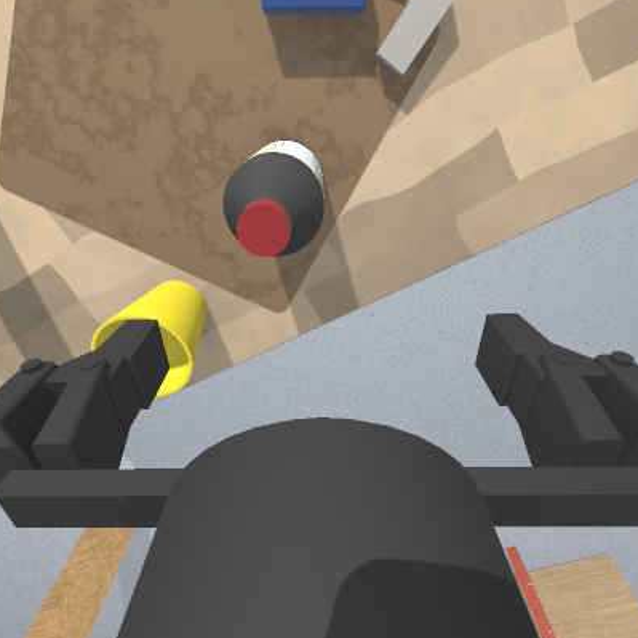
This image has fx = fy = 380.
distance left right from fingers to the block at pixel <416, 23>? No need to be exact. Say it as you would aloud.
Three inches to the right.
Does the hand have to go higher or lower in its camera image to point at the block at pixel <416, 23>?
Up.
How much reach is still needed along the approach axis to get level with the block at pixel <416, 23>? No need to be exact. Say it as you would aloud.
Ten inches.
